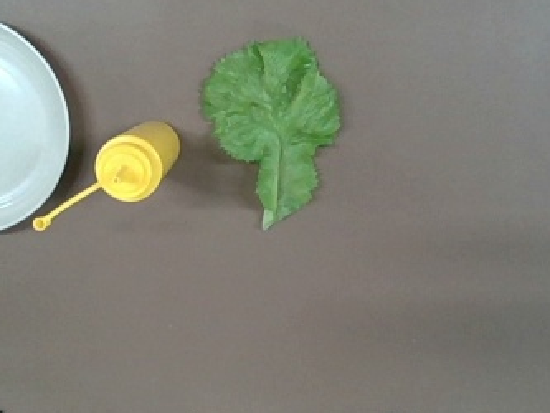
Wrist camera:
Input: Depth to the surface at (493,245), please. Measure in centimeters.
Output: Depth: 60.9 cm.
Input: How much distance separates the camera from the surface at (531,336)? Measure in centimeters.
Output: The camera is 62.9 cm from the surface at (531,336).
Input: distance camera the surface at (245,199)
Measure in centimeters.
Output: The depth is 59.6 cm.
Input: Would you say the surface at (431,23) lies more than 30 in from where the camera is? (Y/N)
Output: N
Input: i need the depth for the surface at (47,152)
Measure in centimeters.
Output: Depth: 56.9 cm.
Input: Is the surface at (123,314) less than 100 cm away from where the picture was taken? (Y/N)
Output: Y
